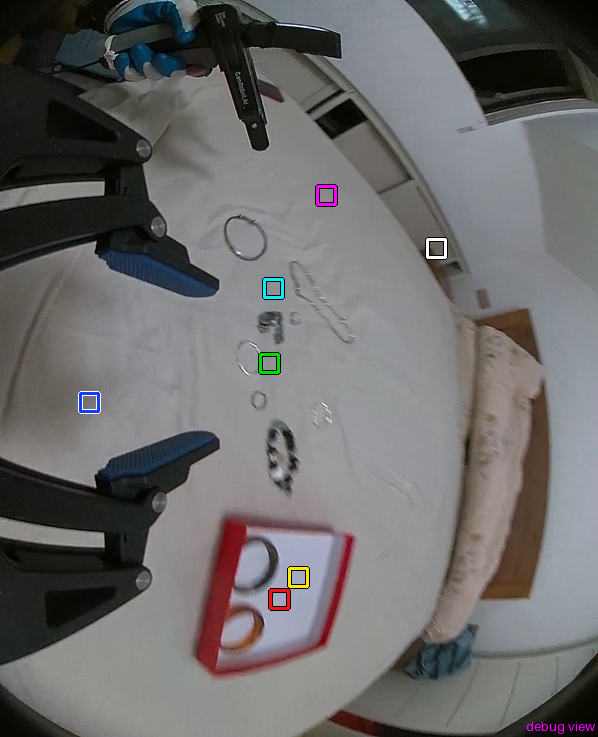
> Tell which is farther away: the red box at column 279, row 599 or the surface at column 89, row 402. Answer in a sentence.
Between the red box at column 279, row 599 and the surface at column 89, row 402, the more distant from the lens is the red box at column 279, row 599.
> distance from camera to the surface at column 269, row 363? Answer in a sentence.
From where the picture was taken, the surface at column 269, row 363 is about 13.4 inches away.
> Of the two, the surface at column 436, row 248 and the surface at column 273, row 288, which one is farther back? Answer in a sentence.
Between the surface at column 273, row 288 and the surface at column 436, row 248, the one that lies farther from the camera is the surface at column 436, row 248.
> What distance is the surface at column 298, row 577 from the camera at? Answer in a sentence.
In camera coordinates, the surface at column 298, row 577 has a depth of 11.9 inches.
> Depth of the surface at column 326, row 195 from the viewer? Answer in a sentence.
Relative to the camera, the surface at column 326, row 195 sits at a depth of 21.2 inches.
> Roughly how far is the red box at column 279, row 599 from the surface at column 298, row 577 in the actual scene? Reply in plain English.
Straight-line distance, the red box at column 279, row 599 to the surface at column 298, row 577: 1.7 inches.
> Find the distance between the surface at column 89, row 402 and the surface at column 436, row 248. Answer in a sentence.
Measured in 3D, the distance from the surface at column 89, row 402 to the surface at column 436, row 248 is 82.6 inches.
